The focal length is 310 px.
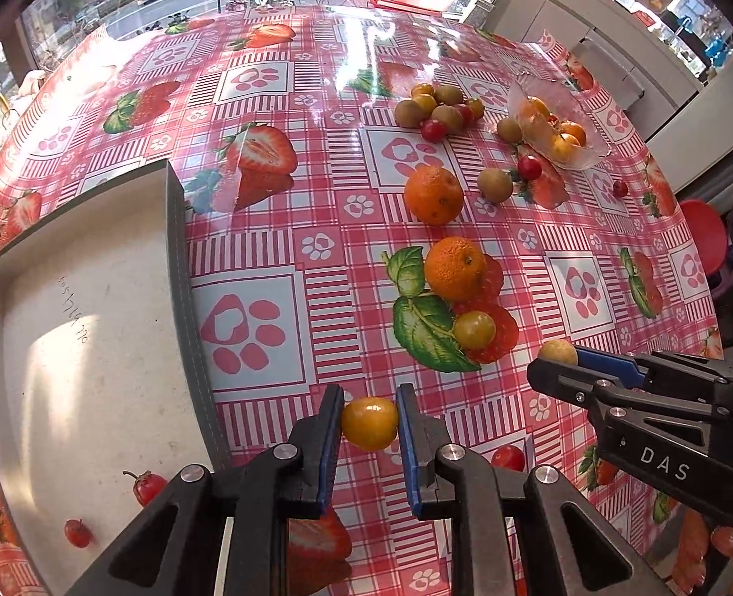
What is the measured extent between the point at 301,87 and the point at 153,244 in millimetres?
191

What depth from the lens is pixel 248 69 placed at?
0.232 meters

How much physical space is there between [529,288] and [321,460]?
186mm

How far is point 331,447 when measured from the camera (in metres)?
0.084

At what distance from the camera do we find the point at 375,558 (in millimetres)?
128

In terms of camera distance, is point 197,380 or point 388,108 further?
point 388,108

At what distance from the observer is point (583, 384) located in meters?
0.113

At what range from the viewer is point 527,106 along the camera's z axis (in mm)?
215

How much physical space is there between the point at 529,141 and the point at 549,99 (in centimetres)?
10.0

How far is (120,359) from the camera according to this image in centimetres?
13.4

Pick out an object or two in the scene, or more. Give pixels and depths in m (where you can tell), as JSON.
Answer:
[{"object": "tray", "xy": [92, 331]}, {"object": "yellow tomato", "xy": [369, 422], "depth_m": 0.105}]

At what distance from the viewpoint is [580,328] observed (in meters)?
0.197

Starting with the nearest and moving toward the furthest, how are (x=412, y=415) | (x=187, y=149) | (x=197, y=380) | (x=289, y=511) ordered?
(x=289, y=511) < (x=412, y=415) < (x=197, y=380) < (x=187, y=149)

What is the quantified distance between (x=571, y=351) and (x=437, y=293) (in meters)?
0.085

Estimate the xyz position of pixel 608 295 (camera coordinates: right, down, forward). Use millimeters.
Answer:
(218, -6, 215)

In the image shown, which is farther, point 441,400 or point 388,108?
point 388,108

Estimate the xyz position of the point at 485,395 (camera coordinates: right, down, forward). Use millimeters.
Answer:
(72, 58, 169)

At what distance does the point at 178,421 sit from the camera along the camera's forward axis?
0.433 feet
